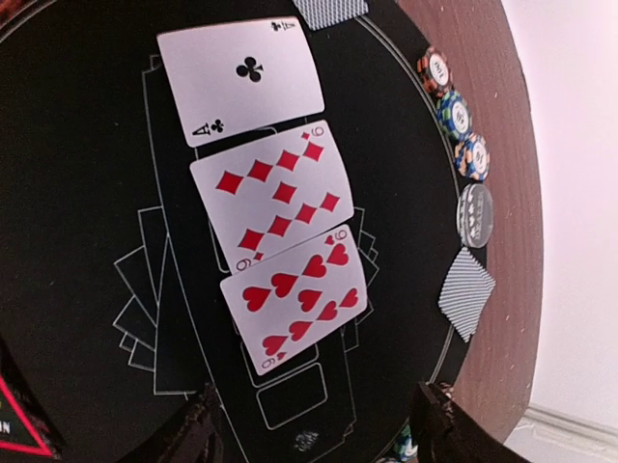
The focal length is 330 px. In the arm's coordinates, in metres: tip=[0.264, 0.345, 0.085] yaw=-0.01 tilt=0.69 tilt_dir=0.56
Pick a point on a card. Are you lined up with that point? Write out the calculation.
Card: at (241, 77)
Where the gripper would land, going straight down: (227, 328)
Gap right in the image: about 0.010 m
Gap up in the image: about 0.129 m
Image right, in the arm's axes = (cos(yaw), sin(yaw)) = (cos(-0.01), sin(-0.01)) = (1.000, -0.010)
Image up, in the arm's axes = (-sin(yaw), cos(yaw)) = (0.010, 1.000)
Move = gap right * image right + gap up * image up = 0.010 * (1.000, -0.010) + 0.129 * (0.010, 1.000) = (0.011, 0.129) m
New position = tip + move = (0.264, 0.345) + (0.011, 0.129) = (0.275, 0.474) m
Length of the move = sqrt(0.011^2 + 0.129^2) = 0.129 m
Lined up (within 0.02 m)? 0.129 >= 0.02, so no
